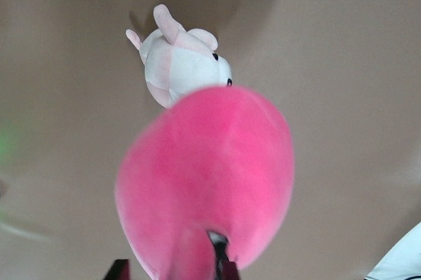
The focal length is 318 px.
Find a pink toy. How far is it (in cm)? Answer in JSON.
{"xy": [213, 177], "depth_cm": 16.6}
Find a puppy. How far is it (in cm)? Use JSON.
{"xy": [180, 54], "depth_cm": 36.9}
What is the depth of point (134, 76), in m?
0.538
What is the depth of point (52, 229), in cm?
87.2
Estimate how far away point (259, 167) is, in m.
0.174
